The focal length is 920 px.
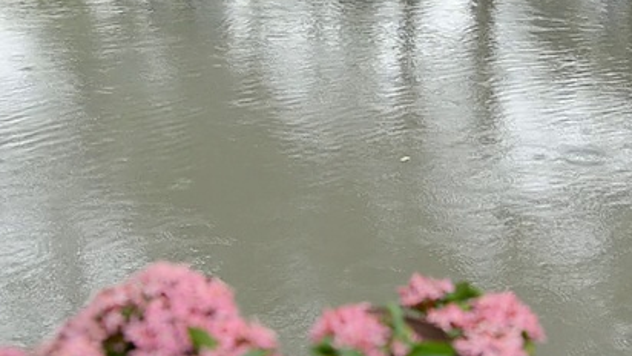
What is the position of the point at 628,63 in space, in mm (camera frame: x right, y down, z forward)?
(2548, -933, 7335)

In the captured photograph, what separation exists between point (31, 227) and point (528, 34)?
205 inches

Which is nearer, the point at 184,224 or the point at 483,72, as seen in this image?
the point at 184,224

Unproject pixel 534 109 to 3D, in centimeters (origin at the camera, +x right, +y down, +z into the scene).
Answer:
(148, -46, 614)

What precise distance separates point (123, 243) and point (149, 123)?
164 cm

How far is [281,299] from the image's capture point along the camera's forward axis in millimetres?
3933

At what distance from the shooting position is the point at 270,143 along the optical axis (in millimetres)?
5580

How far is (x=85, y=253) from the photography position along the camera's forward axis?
14.2ft

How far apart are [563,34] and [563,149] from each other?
314 centimetres

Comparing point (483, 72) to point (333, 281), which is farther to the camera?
point (483, 72)

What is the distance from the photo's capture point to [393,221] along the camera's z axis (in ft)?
15.1

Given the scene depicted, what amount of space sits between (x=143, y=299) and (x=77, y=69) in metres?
5.62

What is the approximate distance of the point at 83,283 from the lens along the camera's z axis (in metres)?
4.10

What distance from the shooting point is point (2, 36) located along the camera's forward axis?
26.3ft

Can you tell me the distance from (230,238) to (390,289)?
2.90 feet

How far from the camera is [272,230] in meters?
4.51

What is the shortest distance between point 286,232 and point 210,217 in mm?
415

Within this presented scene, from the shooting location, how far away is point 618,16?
9.02 m

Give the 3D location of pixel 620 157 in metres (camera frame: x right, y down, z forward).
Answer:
(1.80, -0.12, 5.34)

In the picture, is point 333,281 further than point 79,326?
Yes

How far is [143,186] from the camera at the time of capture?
499 cm

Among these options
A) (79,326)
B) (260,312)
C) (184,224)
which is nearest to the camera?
(79,326)

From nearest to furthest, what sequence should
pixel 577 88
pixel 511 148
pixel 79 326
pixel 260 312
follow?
pixel 79 326, pixel 260 312, pixel 511 148, pixel 577 88
